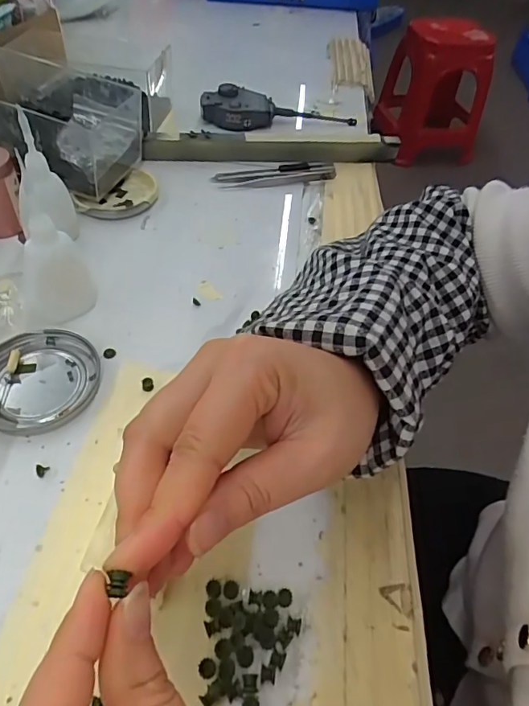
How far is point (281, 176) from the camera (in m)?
0.510
